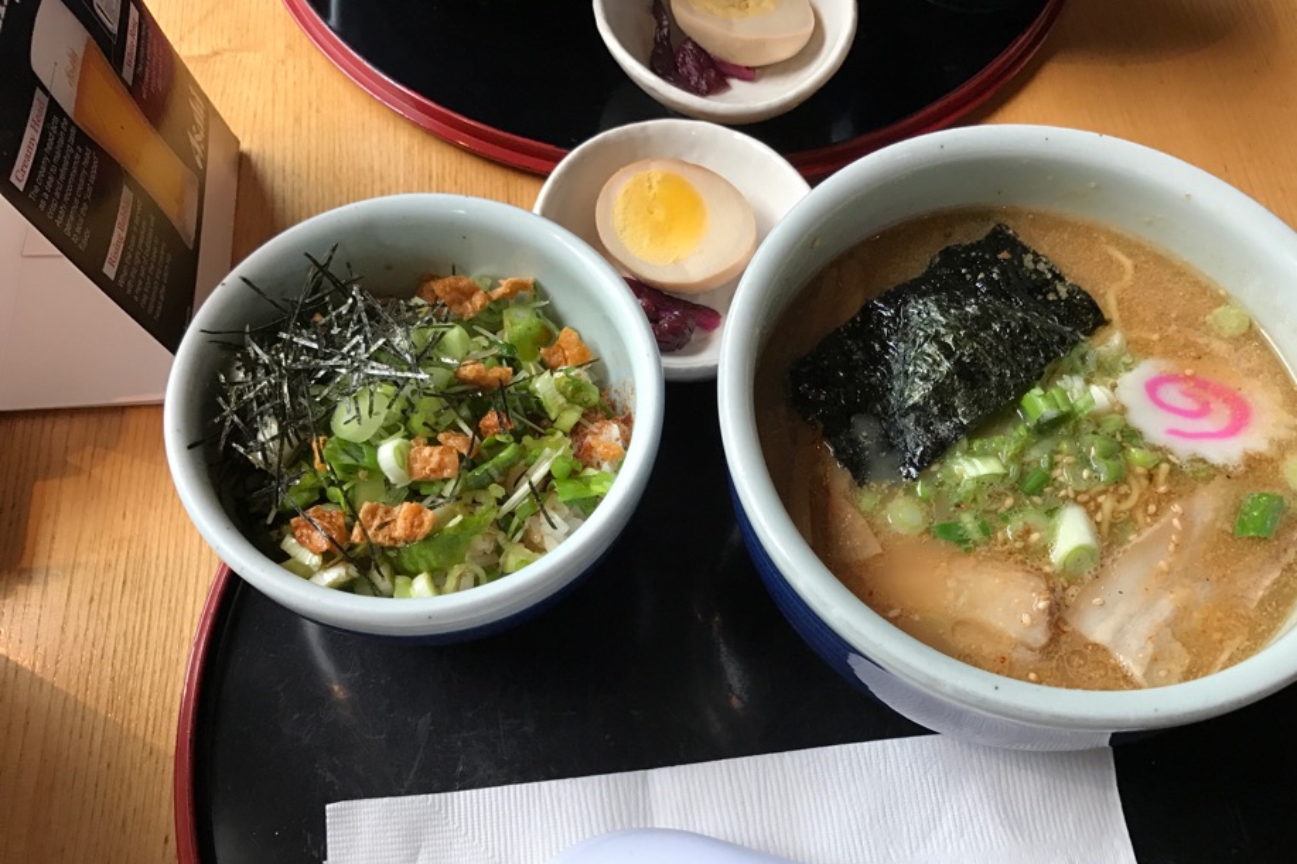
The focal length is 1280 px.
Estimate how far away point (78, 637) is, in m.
0.37
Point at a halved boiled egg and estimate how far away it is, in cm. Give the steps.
Location: (675, 225)
Edge pixels: (598, 198), (753, 250)
Size in pixels = √((753 - 598)² + (250 - 198)²) = 163 px
Actual size ≈ 5.3 cm
Distance = focal length × actual size / size in pixels = 1280 × 5.3 / 163 = 41.6 cm
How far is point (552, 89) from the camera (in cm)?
44.5
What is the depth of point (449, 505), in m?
0.35
